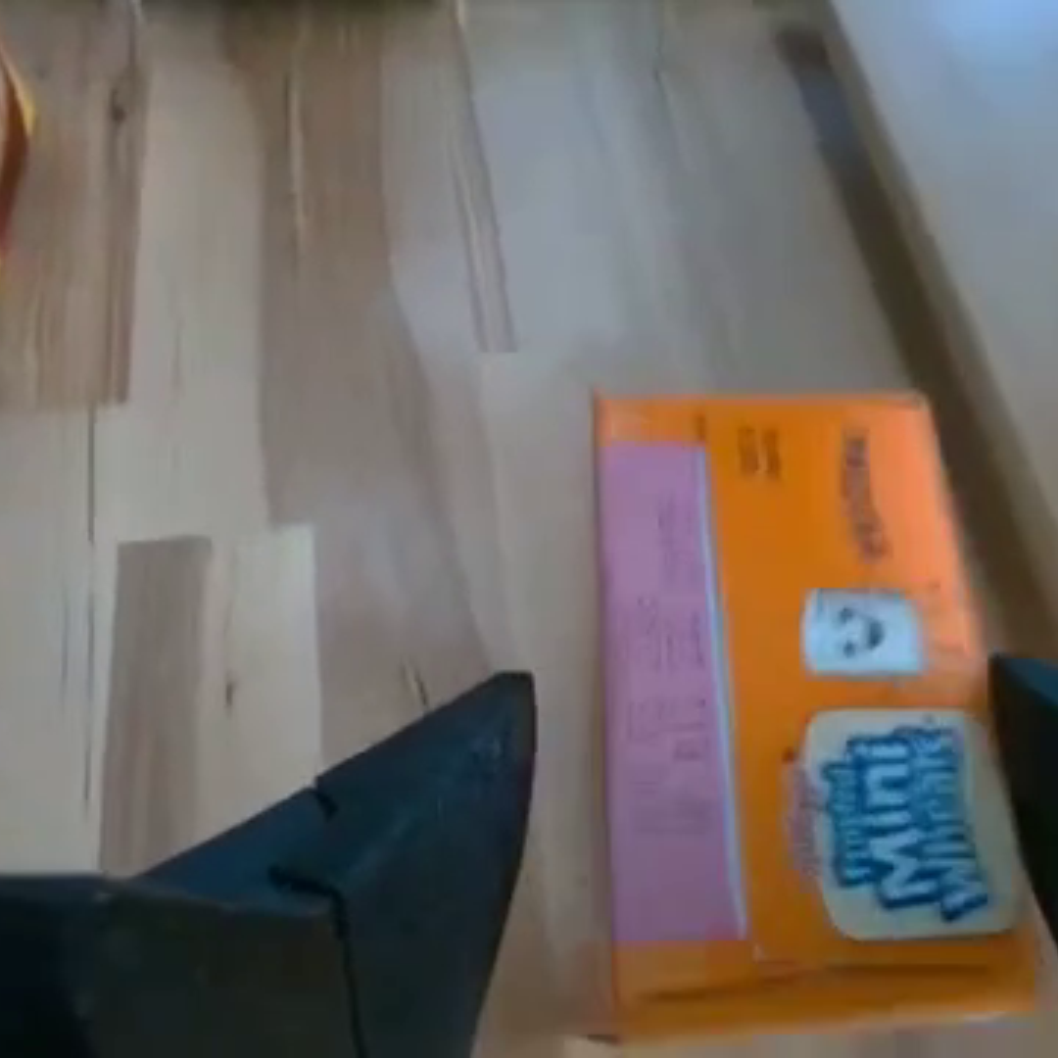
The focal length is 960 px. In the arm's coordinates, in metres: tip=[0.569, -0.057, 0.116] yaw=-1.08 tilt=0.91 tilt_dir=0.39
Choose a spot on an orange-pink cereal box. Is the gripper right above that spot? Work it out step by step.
Orange-pink cereal box: pixel (806, 706)
Spot straight below the gripper: (765, 690)
Offset right in the image ≈ 0.002 m
Offset up in the image ≈ -0.005 m
Image right, in the arm's axes = (cos(yaw), sin(yaw)) = (cos(-1.08), sin(-1.08)) = (0.471, -0.882)
Image up, in the arm's axes = (-sin(yaw), cos(yaw)) = (0.882, 0.471)
Move = offset right × image right + offset up × image up = 0.002 × (0.471, -0.882) + (-0.005) × (0.882, 0.471) = (-0.003, -0.004) m
Goal = tip + move = (0.569, -0.057) + (-0.003, -0.004) = (0.566, -0.061) m
Distance to move = √((-0.003)² + (-0.004)²) = 0.005 m
Lined up (within 0.02 m)? 0.005 < 0.02, so yes
